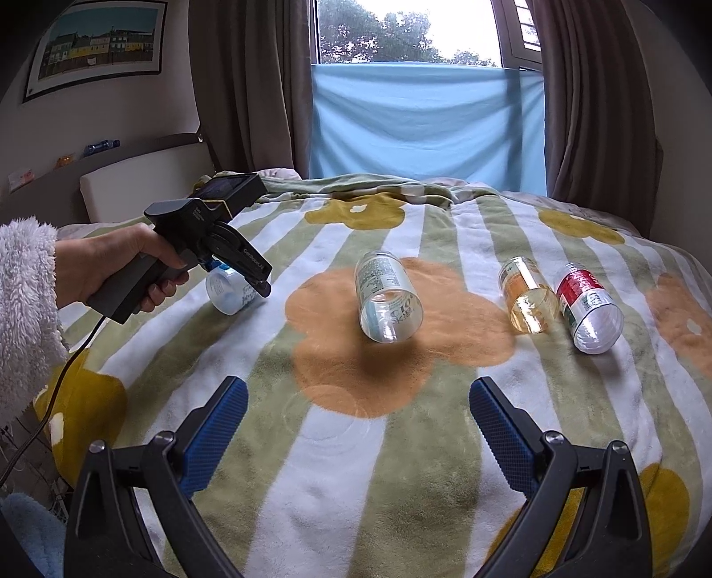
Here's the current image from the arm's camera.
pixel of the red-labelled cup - <588, 307>
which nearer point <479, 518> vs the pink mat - pink mat not visible
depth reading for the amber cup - 9.8 inches
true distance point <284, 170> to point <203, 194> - 28.8 inches
